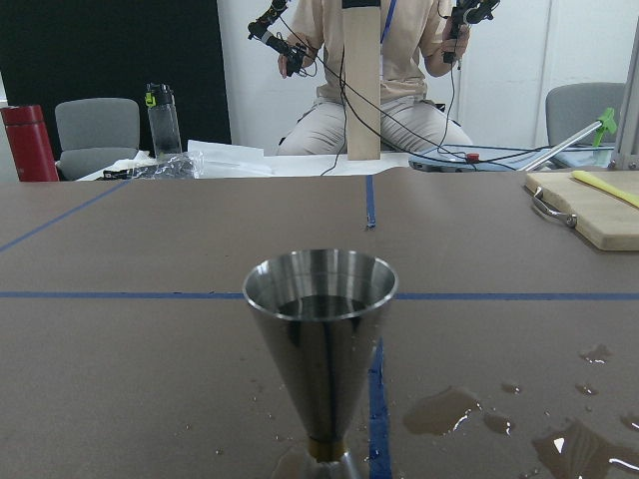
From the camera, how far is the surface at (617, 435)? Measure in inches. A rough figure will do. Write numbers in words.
Nine inches.
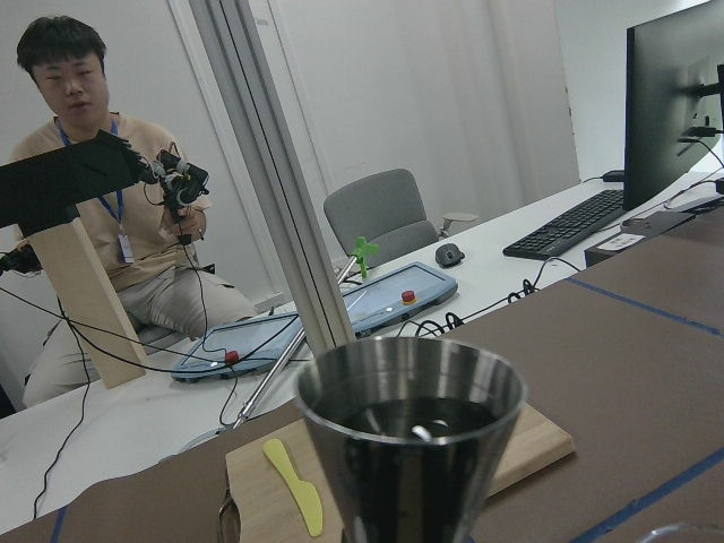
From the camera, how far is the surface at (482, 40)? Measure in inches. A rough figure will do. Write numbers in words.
Ninety-eight inches.
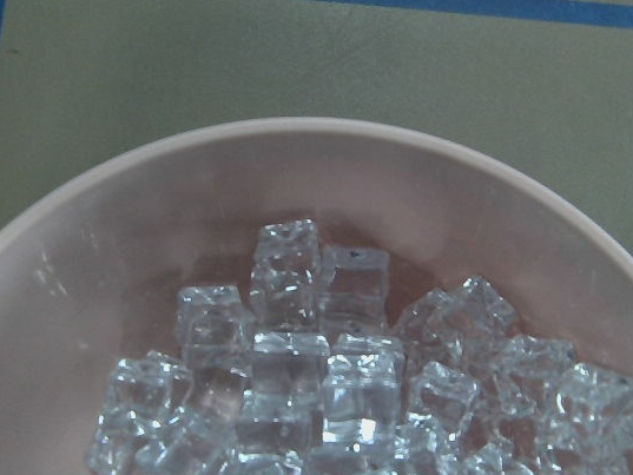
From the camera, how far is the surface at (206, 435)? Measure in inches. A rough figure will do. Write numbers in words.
Seven inches.
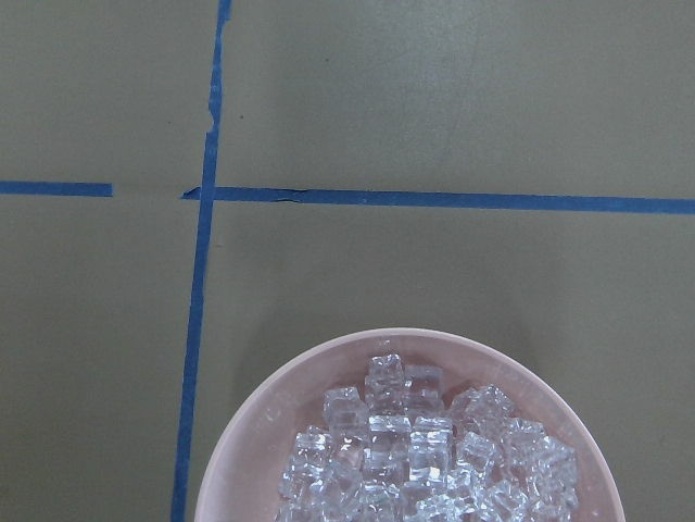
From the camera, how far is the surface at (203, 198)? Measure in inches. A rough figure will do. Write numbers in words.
Fourteen inches.
